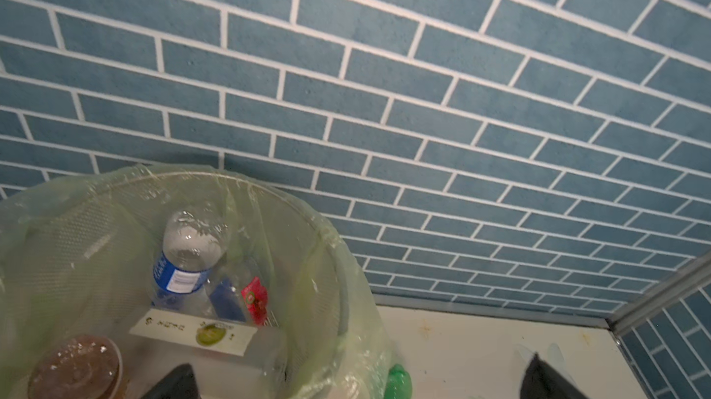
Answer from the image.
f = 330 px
- the Pocari Sweat bottle located at (197, 232) length (meters): 0.12
- camera depth of the Pocari Sweat bottle located at (197, 232) (meters): 0.36
